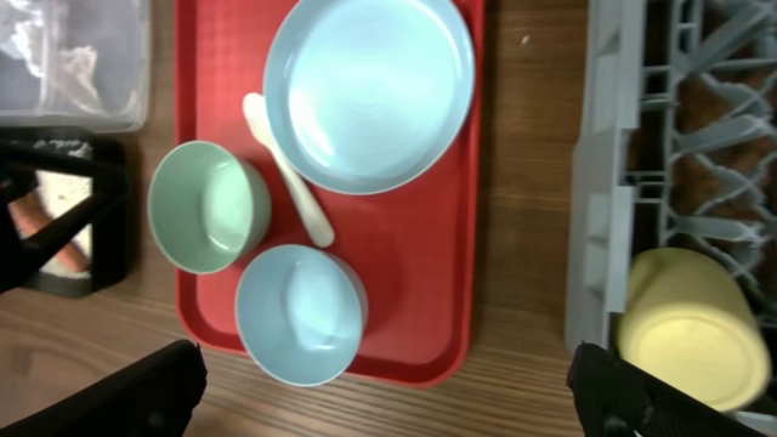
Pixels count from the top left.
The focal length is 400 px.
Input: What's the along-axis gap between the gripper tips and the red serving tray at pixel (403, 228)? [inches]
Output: 9.2 in from the fingertips.
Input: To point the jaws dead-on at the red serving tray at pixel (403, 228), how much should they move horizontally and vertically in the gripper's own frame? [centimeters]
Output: The gripper should go 1.5 cm to the right and 7.9 cm down.
